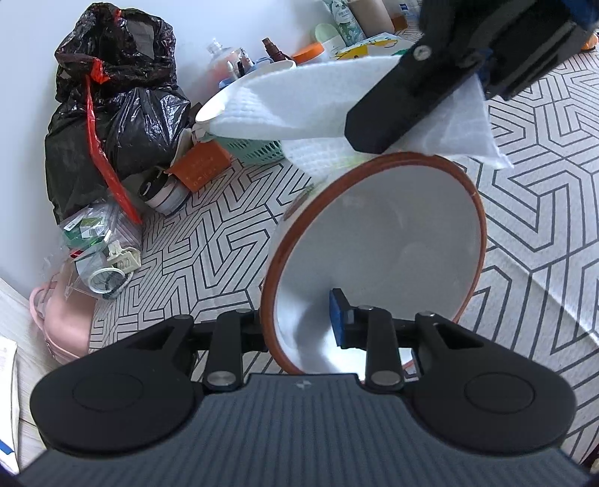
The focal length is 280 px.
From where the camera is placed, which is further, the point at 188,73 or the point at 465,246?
the point at 188,73

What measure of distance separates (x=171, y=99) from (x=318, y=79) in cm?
37.9

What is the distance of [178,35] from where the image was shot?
397mm

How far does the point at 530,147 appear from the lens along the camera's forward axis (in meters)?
0.17

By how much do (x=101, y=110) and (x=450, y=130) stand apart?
18.86 inches

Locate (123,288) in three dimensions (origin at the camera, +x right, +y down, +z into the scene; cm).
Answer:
(-29.0, 9.2, 37.7)

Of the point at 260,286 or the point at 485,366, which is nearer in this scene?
the point at 485,366

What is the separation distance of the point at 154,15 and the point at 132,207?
1.230ft

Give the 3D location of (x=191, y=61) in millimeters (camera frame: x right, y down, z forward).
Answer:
(-215, -327, 437)

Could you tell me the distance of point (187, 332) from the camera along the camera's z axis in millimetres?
78

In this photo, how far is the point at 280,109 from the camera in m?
0.10

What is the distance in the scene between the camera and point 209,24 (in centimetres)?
41.0

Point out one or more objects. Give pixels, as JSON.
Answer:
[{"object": "white ribbed bowl", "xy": [212, 110]}]

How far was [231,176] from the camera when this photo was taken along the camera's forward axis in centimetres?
39.7

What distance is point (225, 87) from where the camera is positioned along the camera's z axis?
35.9 cm

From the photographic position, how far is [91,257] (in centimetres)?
33.8

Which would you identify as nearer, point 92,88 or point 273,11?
point 92,88

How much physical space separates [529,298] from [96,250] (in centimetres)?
50.3
